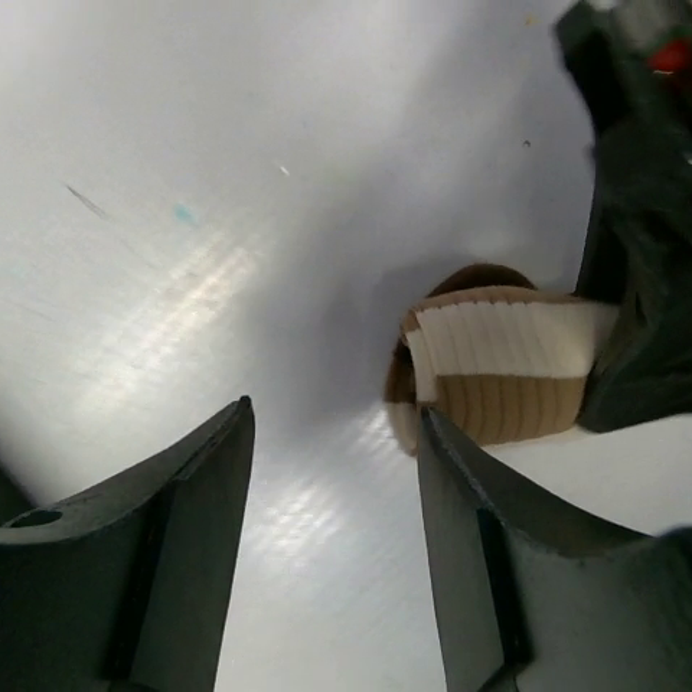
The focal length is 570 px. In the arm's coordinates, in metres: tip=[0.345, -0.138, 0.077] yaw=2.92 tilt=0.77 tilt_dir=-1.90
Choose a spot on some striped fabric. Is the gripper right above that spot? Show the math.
Striped fabric: at (495, 352)
Going straight down, the gripper lands at: (325, 374)
Error right in the image: about 0.050 m
Error up in the image: about 0.014 m
Image right, in the arm's axes = (cos(yaw), sin(yaw)) = (cos(2.92), sin(2.92)) = (-0.976, 0.220)
Image up, in the arm's axes = (-sin(yaw), cos(yaw)) = (-0.220, -0.976)
Move = error right * image right + error up * image up = 0.050 * (-0.976, 0.220) + 0.014 * (-0.220, -0.976) = (-0.052, -0.003) m
Goal = tip + move = (0.345, -0.138) + (-0.052, -0.003) = (0.293, -0.141) m
Distance to move = sqrt((-0.052)^2 + (-0.003)^2) = 0.052 m
Lined up (within 0.02 m)? 0.052 >= 0.02, so no
